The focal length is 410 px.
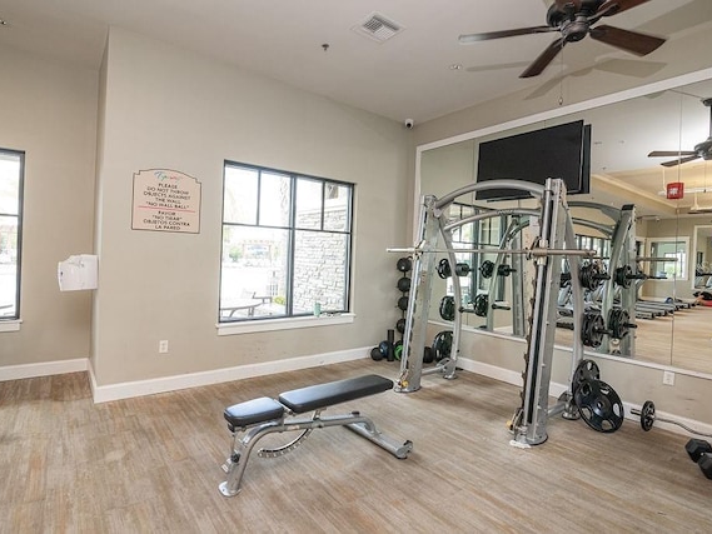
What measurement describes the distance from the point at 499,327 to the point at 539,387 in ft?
6.15

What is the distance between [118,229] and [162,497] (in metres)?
2.49

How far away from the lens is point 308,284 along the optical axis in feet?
17.4

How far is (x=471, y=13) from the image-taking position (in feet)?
10.7

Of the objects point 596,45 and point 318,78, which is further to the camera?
point 318,78

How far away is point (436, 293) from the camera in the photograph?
225 inches

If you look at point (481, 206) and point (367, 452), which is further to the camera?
point (481, 206)

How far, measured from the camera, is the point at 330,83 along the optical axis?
475cm

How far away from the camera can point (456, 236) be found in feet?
18.7

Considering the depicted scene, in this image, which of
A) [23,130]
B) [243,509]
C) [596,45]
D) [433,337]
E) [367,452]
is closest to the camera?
[243,509]

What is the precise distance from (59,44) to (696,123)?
595 cm

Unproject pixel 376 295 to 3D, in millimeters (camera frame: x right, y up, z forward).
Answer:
(292, -409, 5758)

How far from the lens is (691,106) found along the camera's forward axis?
3333mm

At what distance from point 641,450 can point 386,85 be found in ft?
14.2

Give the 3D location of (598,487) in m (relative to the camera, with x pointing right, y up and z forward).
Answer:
(1.54, -1.39, 2.50)

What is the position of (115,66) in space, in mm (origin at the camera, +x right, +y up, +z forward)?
(-2178, 1821, 3795)

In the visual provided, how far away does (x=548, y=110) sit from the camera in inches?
169

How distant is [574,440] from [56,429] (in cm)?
402

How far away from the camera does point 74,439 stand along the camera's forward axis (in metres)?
3.05

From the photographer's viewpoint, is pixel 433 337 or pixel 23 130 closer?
pixel 23 130

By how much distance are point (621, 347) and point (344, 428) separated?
271 centimetres

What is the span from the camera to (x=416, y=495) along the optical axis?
2402 mm

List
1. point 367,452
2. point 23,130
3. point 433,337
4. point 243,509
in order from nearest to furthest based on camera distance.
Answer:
point 243,509 < point 367,452 < point 23,130 < point 433,337
